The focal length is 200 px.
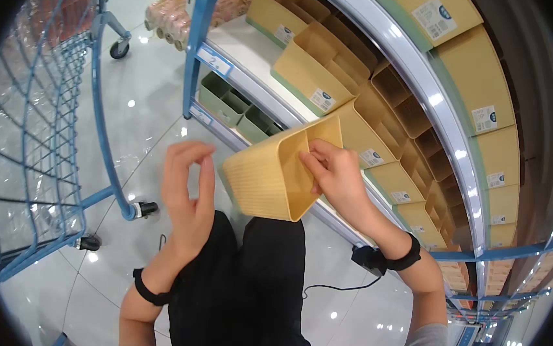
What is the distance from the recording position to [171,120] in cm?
67.9

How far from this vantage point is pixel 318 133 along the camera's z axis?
12.89 inches

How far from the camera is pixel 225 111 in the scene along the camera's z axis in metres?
0.561

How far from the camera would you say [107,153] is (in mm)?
351

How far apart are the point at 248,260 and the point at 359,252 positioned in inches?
11.21

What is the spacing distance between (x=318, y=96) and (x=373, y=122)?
134mm

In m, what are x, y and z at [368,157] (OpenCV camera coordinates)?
(0.199, -0.034, 0.402)

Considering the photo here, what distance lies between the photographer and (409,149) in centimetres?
40.9

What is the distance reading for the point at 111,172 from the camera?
14.48 inches

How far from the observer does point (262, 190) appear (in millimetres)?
224

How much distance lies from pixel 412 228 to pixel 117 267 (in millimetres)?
1011

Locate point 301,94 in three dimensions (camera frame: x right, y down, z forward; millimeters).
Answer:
(52, -166, 396)

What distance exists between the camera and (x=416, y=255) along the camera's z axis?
0.207 meters

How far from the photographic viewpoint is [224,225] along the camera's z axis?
554 millimetres

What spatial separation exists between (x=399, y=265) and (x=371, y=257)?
4.8 centimetres

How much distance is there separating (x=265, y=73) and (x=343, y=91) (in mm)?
169

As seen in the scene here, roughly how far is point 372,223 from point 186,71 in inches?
20.17

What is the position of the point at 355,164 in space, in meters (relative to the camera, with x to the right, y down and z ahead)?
(0.092, -0.010, 0.220)
